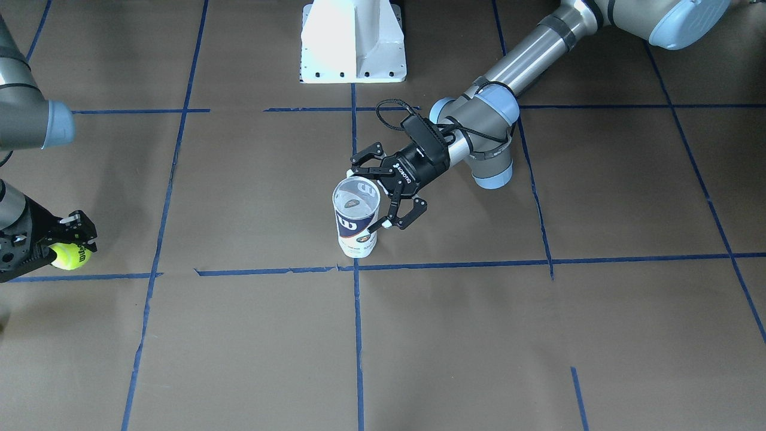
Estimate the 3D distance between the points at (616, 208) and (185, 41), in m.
1.125
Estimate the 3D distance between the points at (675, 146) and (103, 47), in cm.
143.0
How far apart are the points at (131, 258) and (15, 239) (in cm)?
22.5
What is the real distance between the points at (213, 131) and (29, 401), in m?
0.609
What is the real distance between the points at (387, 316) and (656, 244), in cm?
59.9
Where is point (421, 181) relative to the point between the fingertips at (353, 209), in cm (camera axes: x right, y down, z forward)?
11.1, -4.5, -1.6
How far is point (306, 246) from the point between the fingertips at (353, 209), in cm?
20.6
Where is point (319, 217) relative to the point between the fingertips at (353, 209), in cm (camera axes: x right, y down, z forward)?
-8.6, 1.2, 18.9
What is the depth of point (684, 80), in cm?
107.7
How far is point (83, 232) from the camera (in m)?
0.727
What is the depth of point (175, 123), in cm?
96.2
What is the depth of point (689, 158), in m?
0.984
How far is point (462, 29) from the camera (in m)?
1.124
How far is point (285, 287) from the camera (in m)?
0.813
